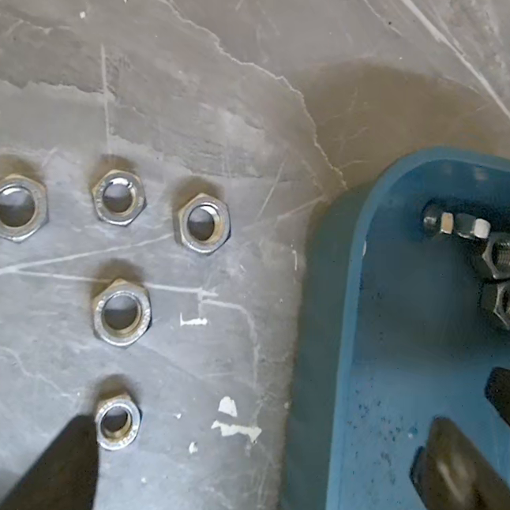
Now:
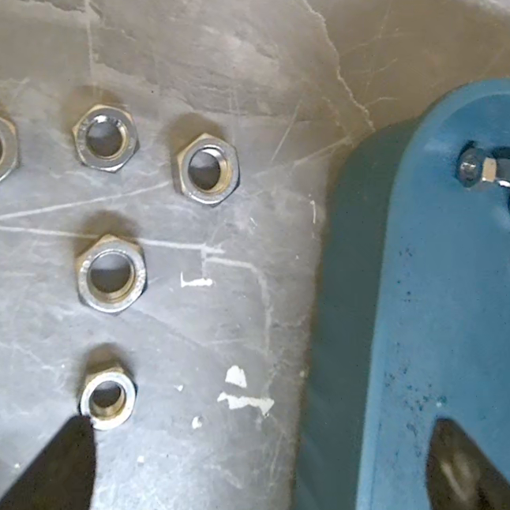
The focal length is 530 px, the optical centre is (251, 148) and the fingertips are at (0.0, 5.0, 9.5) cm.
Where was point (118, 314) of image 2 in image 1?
[126, 348]
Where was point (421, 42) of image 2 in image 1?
[387, 113]
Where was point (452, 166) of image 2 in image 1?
[416, 220]
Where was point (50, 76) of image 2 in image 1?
[73, 147]
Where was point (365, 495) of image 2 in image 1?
out of view
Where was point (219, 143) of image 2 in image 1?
[213, 201]
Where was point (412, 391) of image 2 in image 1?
[385, 422]
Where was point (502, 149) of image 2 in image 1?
[463, 204]
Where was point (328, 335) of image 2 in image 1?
[308, 370]
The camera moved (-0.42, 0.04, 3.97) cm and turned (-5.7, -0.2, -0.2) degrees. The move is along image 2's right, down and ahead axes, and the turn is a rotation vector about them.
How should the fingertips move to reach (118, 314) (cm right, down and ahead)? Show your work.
Same point in image 1: (126, 348)
Lens distortion: small, but non-square pixels can throw off triangulation
Depth ≈ 19.6 cm
Right of the camera ≈ -5.0 cm
Down from the camera ≈ 5.8 cm
From the fingertips = (right, down, depth) - fingertips = (-5.0, 5.8, 19.6) - (0.0, 5.0, 9.5) = (-5.0, 0.8, 10.1) cm
If I closed now, would that point be between the fingertips? no
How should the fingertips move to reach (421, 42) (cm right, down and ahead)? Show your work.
Same point in image 1: (387, 113)
Lens distortion: small
With the camera's turn undone = (387, 113) rotated by (5.7, 0.2, 0.2) degrees = (391, 60)
Parallax in x = 391 - 421 = -30 px
Pixels from centre = 391 - 251 = 140 px
Depth = (focal length × move right - pixels from centre × move ahead) / parallax = (530 × (-0.42) - 140 × 3.97) / (-30) = (-222.6 - 555.8) / (-30) = -778.4 / (-30) = 25.9 cm
Right of the camera ≈ 8.3 cm
Down from the camera ≈ -4.9 cm
From the fingertips = (right, down, depth) - fingertips = (8.3, -4.9, 25.9) - (0.0, 5.0, 9.5) = (8.3, -9.9, 16.4) cm
If I closed now, would that point be between the fingertips? no
